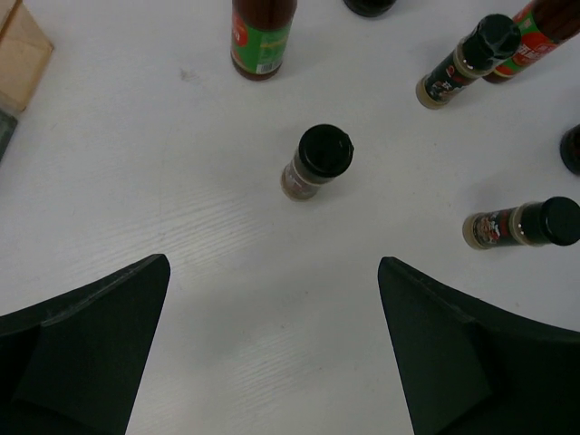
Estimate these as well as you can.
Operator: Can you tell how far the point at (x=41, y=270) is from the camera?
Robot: 311 mm
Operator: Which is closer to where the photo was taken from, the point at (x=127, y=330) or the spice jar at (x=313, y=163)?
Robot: The point at (x=127, y=330)
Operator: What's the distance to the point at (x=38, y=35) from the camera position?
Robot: 312 mm
